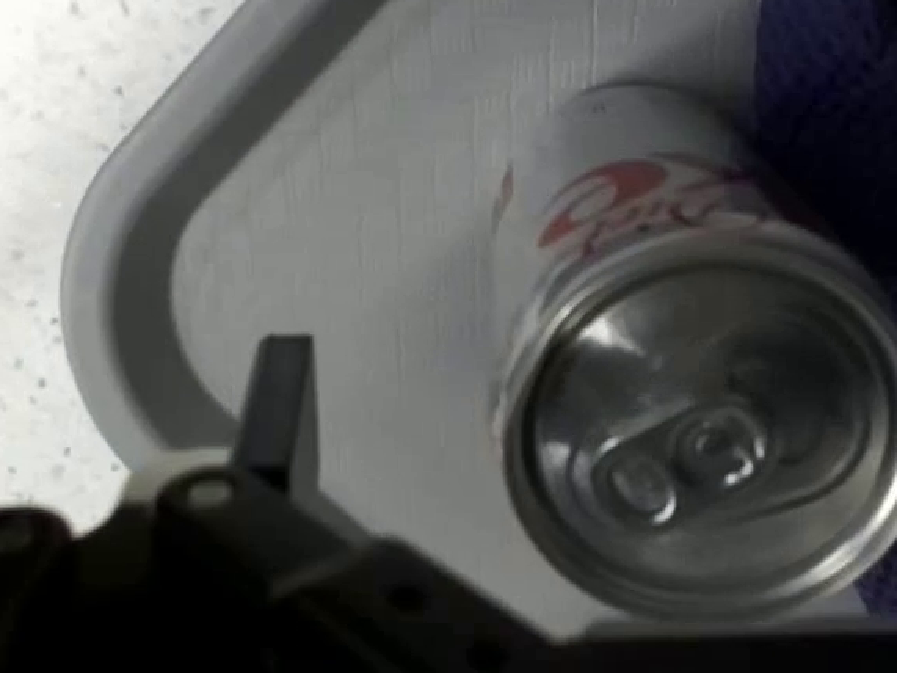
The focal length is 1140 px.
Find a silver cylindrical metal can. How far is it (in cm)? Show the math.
Pixel: (708, 405)
Edges: (519, 518), (824, 237)
Size in the image = √((824 - 519)² + (518 - 237)²) = 415 px
True size ≈ 5.3 cm
Distance = focal length · true size / size in the image = 1140 · 5.3 / 415 = 14.6 cm
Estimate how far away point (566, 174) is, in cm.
18.4
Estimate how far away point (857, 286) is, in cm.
14.0
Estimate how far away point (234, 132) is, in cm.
24.0
